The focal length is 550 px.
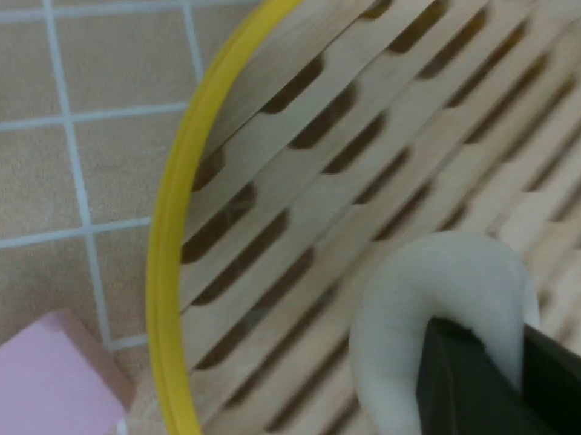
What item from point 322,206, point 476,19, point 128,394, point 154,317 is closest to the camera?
point 154,317

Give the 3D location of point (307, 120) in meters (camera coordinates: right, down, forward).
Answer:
(0.006, -0.033, 0.185)

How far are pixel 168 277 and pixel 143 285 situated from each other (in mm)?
64

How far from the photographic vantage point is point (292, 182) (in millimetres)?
180

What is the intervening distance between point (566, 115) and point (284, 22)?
0.374 feet

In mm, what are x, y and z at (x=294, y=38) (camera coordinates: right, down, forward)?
(1, -60, 186)

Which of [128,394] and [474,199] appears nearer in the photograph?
[128,394]

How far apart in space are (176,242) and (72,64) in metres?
0.101

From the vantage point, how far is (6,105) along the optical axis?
184 mm

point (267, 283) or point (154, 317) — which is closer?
point (154, 317)

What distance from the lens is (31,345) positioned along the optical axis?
0.465 ft

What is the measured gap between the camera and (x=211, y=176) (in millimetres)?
171

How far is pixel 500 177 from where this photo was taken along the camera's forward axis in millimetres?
202

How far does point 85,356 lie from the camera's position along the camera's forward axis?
5.74 inches

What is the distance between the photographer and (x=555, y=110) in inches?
8.47

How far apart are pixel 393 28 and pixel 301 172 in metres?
0.065

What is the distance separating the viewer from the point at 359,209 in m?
0.185

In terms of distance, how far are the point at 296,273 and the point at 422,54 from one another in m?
0.094

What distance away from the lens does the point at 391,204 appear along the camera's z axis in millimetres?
189

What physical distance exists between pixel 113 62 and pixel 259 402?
12.9 centimetres

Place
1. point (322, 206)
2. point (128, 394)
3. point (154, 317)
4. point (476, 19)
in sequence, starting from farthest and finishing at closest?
point (476, 19) > point (322, 206) > point (128, 394) > point (154, 317)

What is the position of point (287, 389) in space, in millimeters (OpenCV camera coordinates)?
(-1, 53, 168)

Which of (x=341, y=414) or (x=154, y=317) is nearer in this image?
(x=154, y=317)
